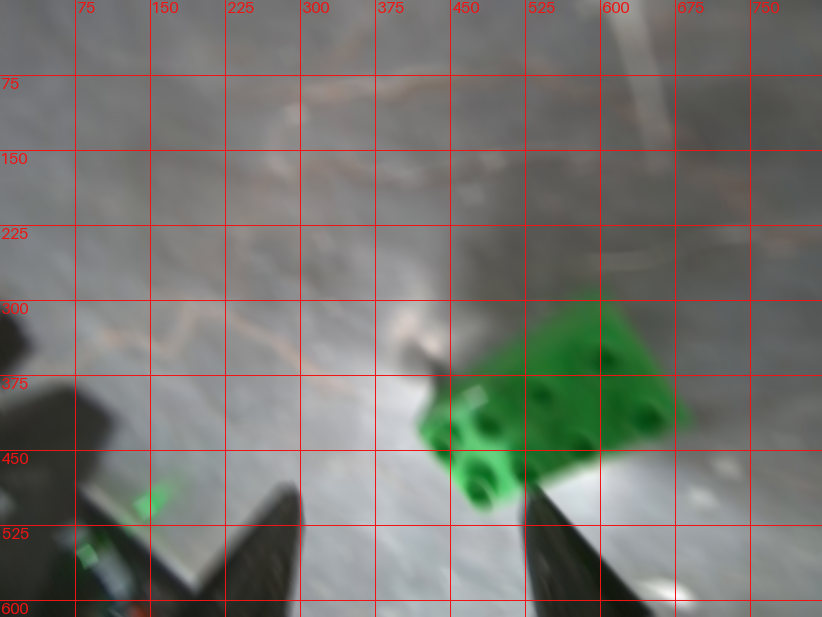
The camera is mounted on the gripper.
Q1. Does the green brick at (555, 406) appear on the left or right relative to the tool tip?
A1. right

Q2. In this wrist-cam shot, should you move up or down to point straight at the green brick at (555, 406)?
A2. up

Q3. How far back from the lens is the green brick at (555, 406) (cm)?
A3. 8.6

